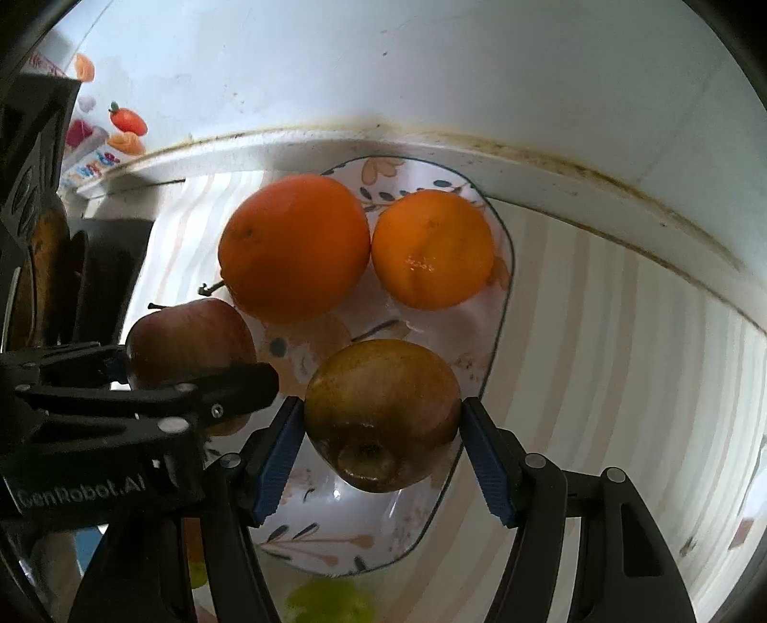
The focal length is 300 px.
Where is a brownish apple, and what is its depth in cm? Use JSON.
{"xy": [378, 412], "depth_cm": 9.5}
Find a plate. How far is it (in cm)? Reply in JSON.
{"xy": [498, 288], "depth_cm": 15.0}
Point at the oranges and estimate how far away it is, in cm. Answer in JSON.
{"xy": [292, 245], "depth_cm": 12.2}
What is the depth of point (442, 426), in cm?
9.8
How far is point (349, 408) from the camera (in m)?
0.098
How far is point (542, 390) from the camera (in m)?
0.158
